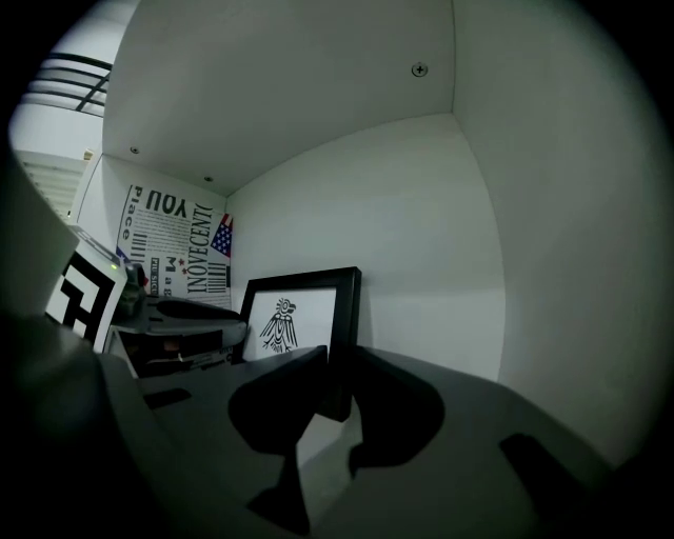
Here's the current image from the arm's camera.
distance from camera to the point at 351,304?
123 millimeters
Depth reading at the point at 337,254?
160 millimeters
The point at 301,315 and the point at 335,176: distance?
152 millimeters
Say whether the point at 301,315 is located less than 60 millimeters from the camera that shot this. Write 1 for yes and 0 for no.
0
How far from the camera would you say the point at 335,176 is?
166 millimeters
Is the point at 278,320 out past 90 millimeters from the camera? Write 1 for yes and 0 for no.
1
The point at 215,307 — depth?
160 millimeters
Based on this photo, what's the distance between the point at 376,178 and the point at 215,307?
233 millimeters
